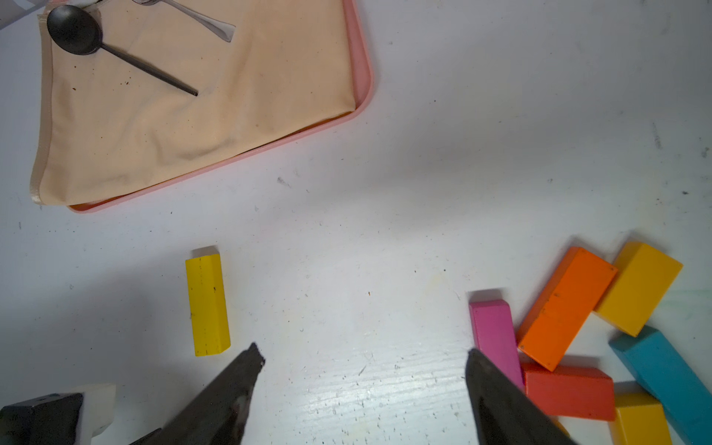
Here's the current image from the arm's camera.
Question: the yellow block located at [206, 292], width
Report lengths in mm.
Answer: 33

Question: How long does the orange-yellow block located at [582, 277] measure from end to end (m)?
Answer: 0.088

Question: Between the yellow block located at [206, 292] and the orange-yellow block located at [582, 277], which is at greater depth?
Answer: yellow block

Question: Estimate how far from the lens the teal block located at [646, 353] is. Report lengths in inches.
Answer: 7.1

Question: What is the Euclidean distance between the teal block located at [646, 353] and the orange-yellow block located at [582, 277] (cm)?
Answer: 6.3

